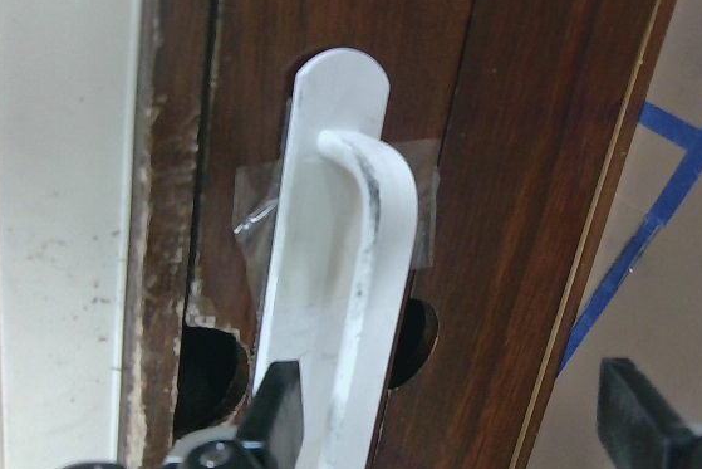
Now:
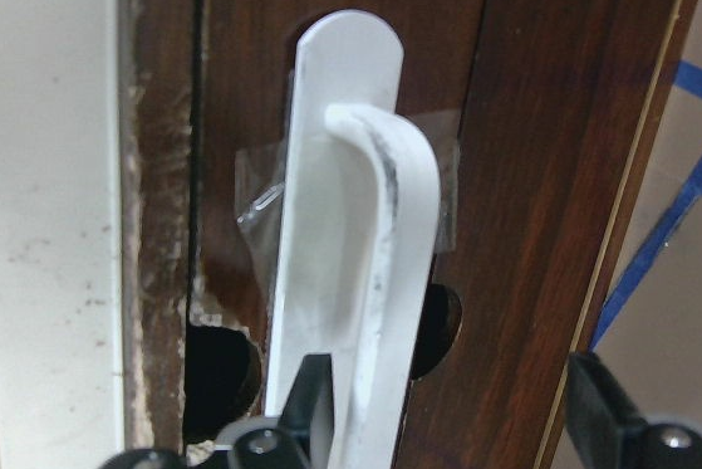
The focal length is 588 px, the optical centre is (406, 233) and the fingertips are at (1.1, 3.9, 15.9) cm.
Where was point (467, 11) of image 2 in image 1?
[448, 52]
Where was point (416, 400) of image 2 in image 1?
[392, 409]
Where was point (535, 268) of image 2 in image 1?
[508, 287]
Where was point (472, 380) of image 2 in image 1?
[446, 392]
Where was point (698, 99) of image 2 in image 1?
[660, 138]
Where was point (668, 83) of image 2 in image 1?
[634, 122]
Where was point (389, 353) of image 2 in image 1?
[368, 354]
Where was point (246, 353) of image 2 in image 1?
[235, 355]
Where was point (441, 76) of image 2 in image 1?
[423, 108]
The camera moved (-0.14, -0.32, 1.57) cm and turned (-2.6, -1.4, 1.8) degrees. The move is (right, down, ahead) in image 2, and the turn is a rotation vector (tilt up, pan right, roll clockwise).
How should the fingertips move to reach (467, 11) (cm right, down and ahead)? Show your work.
Match in image 1: (448, 52)
Lens distortion: small
Without the rotation = (448, 52) rotated by (2.6, 1.4, -1.8) degrees = (457, 20)
Disparity in x = 457 - 467 = -10 px
Pixels from centre = 457 - 406 = 51 px
Depth = (focal length * move right - pixels from centre * move ahead) / disparity = (588 * (-0.14) - 51 * 1.57) / (-10) = (-82.32 - 80.07) / (-10) = -162.39 / (-10) = 16.2 cm
Right of the camera = (x - centre x) * depth / focal length = (467 - 406) * 16.2 / 588 = 1.7 cm
Down from the camera = (y - centre y) * depth / focal length = (11 - 233) * 16.2 / 588 = -6.1 cm
From the fingertips = (right, down, depth) - fingertips = (1.7, -6.1, 16.2) - (1.1, 3.9, 15.9) = (0.6, -10.0, 0.3) cm
Between the fingers? no
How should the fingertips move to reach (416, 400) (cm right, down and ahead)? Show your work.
Match in image 1: (392, 409)
Lens distortion: small
Without the rotation = (392, 409) rotated by (2.6, 1.4, -1.8) degrees = (412, 380)
Disparity in y = 380 - 400 = -20 px
Pixels from centre = 380 - 233 = 147 px
Depth = (focal length * move down - pixels from centre * move ahead) / disparity = (588 * (-0.32) - 147 * 1.57) / (-20) = (-188.16 - 230.79) / (-20) = -418.95 / (-20) = 20.9 cm
Right of the camera = (x - centre x) * depth / focal length = (416 - 406) * 20.9 / 588 = 0.4 cm
Down from the camera = (y - centre y) * depth / focal length = (400 - 233) * 20.9 / 588 = 5.9 cm
From the fingertips = (right, down, depth) - fingertips = (0.4, 5.9, 20.9) - (1.1, 3.9, 15.9) = (-0.7, 2.0, 5.0) cm
Between the fingers? no
